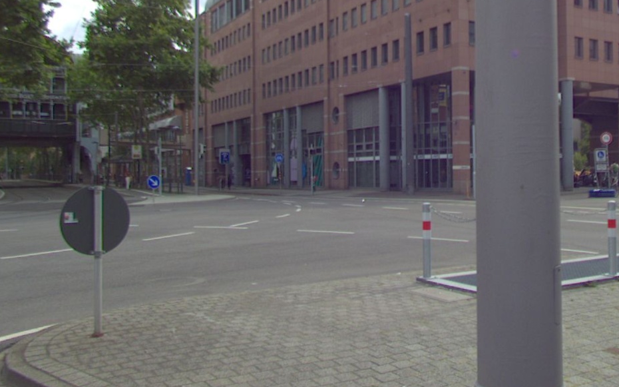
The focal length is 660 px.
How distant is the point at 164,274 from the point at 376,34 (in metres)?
35.4

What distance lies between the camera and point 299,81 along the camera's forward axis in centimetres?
5593

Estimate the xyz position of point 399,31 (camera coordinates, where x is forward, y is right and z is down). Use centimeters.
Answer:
(4084, 561, -983)

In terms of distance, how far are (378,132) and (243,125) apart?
2699 centimetres

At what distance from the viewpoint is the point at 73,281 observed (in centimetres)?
1036

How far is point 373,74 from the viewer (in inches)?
1732

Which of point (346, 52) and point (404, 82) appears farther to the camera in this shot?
point (346, 52)

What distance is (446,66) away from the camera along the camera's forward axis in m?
36.5

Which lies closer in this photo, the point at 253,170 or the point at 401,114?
the point at 401,114

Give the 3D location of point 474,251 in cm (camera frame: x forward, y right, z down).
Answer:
(1205, 304, 105)

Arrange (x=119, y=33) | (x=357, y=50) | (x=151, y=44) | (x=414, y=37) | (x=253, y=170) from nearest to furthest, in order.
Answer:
(x=414, y=37) → (x=357, y=50) → (x=151, y=44) → (x=119, y=33) → (x=253, y=170)

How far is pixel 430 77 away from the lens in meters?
39.1

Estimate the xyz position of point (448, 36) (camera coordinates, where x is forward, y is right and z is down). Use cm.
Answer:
(3611, 777, -853)

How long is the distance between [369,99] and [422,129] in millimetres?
4127

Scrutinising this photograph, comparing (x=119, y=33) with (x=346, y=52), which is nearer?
(x=346, y=52)

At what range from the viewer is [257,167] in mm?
65472

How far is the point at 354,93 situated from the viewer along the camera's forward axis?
46.7 m

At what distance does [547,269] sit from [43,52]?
3839 cm

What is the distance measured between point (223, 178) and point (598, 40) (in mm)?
38849

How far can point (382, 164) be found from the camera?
143ft

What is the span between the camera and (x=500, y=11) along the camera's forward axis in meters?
3.24

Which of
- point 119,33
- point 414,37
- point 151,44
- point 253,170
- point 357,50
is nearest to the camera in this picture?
point 414,37

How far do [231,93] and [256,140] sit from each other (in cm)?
830
